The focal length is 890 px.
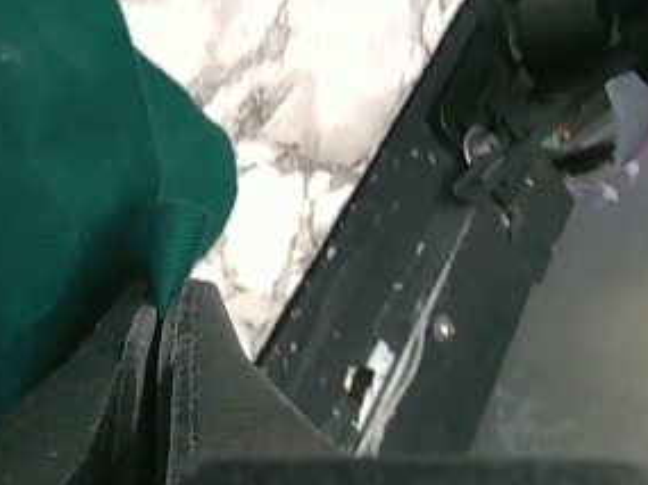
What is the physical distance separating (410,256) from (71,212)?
31.9 cm

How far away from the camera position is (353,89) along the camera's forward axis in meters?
0.427

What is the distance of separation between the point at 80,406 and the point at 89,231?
48mm

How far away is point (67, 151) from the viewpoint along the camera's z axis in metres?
0.129

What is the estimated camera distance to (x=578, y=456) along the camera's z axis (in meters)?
0.518

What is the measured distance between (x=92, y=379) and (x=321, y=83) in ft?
1.081

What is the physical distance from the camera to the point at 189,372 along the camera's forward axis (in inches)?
3.94

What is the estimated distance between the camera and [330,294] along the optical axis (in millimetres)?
399

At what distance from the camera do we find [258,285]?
1.220 ft

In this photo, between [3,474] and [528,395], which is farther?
[528,395]

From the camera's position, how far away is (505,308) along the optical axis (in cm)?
48.1

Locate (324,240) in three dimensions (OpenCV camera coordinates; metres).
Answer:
(-0.001, -0.001, 0.401)

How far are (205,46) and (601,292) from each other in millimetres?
294

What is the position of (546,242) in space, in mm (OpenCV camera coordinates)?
(122, -1, 513)

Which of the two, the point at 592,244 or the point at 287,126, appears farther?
the point at 592,244

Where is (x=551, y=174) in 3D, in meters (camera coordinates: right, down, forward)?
(0.128, -0.039, 0.524)

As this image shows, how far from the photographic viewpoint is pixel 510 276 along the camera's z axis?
19.18 inches

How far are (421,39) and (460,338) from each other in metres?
0.153

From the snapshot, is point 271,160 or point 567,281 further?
point 567,281

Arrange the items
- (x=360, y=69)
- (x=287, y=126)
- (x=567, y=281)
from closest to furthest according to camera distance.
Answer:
(x=287, y=126) → (x=360, y=69) → (x=567, y=281)

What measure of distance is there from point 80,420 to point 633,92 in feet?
1.890

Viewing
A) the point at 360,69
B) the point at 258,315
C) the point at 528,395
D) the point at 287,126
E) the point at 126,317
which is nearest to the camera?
the point at 126,317

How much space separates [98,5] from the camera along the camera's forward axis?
13.2cm
